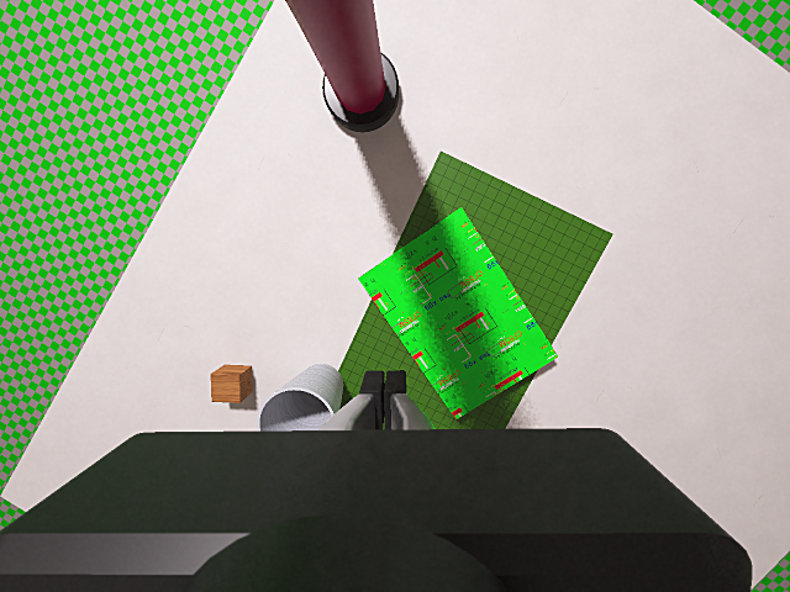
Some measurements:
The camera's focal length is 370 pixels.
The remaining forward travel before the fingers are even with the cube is 285 millimetres.
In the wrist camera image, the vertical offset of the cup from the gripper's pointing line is 147 millimetres down.
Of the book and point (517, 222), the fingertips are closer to the book.
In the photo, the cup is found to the left of the gripper.
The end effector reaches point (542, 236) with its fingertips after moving 181 millimetres right, 72 millimetres up and 319 millimetres forward.
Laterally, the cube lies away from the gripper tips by 211 millimetres left.
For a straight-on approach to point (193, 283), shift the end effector 273 millimetres left and 10 millimetres up.
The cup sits 487 millimetres from the camera.
